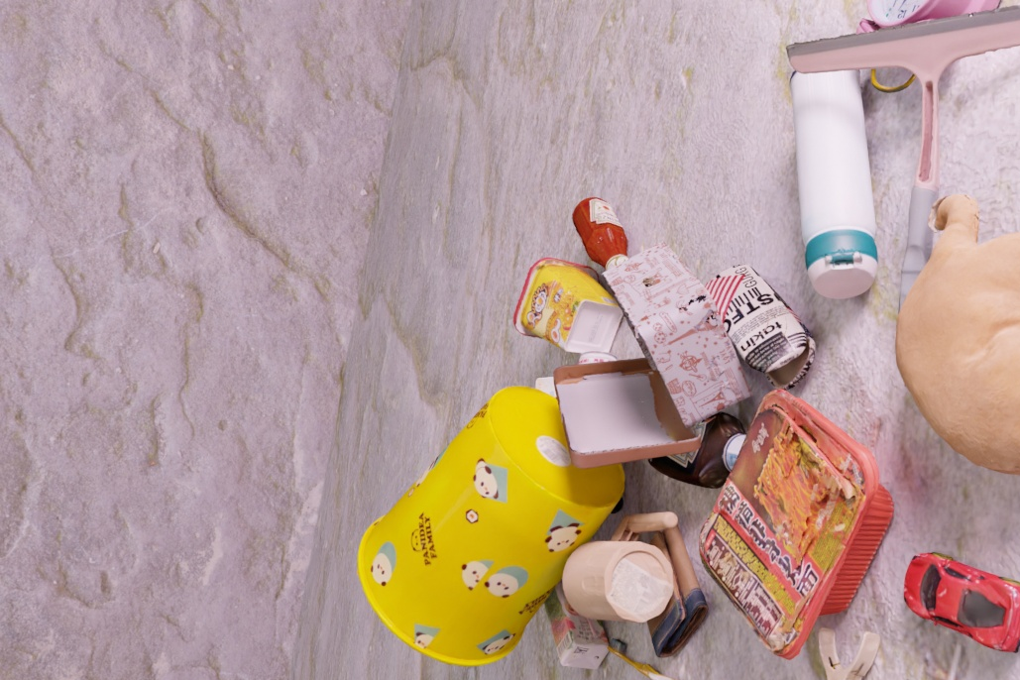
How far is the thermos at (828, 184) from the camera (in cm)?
82.9
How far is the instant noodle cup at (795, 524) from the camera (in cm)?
76.6
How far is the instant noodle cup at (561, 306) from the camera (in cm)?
123.6
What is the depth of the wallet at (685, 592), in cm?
96.4
